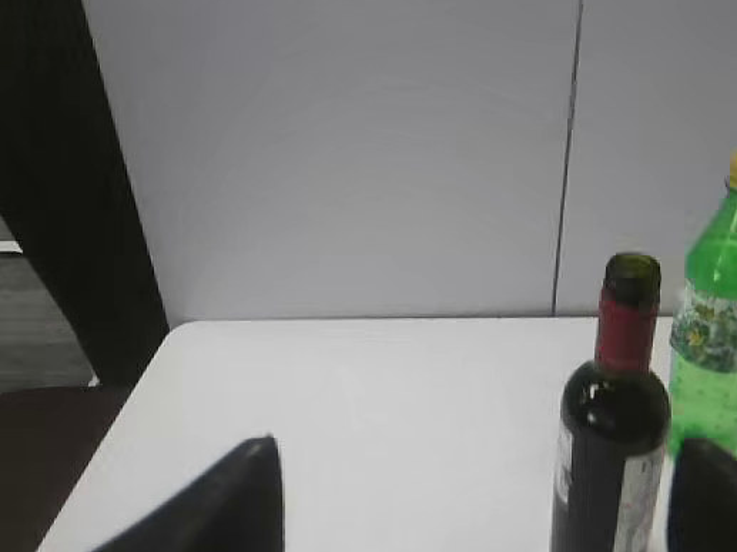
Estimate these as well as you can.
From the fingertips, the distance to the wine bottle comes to 26.2 cm.
